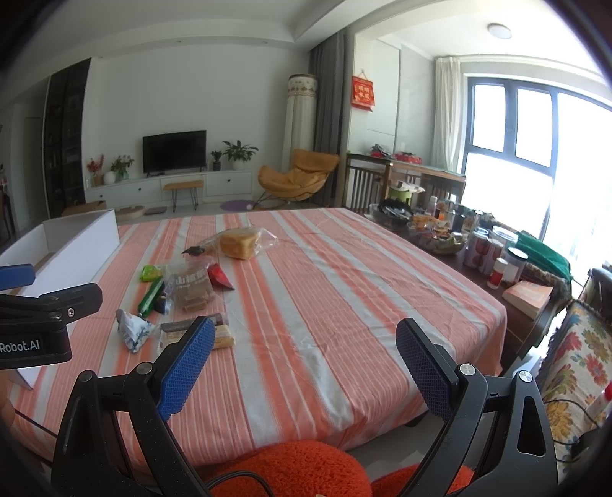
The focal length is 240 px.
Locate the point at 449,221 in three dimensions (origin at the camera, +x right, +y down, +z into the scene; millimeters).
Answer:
(605, -131, 830)

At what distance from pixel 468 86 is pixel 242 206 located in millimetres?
3545

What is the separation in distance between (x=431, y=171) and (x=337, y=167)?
107.1 cm

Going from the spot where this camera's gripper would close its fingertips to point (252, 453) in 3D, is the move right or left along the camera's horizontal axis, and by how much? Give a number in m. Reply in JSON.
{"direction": "left", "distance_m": 0.046}

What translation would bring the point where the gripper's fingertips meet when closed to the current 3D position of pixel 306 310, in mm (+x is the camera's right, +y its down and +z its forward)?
(5, 49, 220)

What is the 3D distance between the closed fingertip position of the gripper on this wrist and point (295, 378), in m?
0.148

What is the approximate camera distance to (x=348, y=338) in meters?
0.298

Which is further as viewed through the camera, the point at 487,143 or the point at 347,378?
the point at 487,143

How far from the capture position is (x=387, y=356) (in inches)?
10.52

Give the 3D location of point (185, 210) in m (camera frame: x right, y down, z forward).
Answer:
(-1.347, -0.503, 2.452)

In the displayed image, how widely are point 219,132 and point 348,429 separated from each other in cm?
313.2

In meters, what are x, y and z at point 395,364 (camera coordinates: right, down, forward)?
(0.116, 0.138, 0.254)

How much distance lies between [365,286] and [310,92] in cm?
286.0

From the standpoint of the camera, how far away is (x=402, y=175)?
230.4 cm

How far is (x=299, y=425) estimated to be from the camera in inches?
7.24

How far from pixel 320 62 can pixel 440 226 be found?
281.7 cm

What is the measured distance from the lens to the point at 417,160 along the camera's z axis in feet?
8.402

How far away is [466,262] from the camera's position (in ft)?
2.223

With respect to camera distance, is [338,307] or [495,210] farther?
[495,210]

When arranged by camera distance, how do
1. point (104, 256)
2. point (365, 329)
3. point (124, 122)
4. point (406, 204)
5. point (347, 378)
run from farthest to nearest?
point (124, 122) → point (406, 204) → point (104, 256) → point (365, 329) → point (347, 378)

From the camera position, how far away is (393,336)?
30.2cm

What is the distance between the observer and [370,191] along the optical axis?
7.271ft

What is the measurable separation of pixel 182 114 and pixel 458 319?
324.5 centimetres

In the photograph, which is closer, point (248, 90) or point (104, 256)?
point (104, 256)

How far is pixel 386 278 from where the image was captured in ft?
1.472

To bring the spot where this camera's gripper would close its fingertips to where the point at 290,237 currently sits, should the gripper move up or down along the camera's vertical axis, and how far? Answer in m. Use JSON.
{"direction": "up", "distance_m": 0.077}

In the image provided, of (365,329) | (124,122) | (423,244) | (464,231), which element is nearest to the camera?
(365,329)
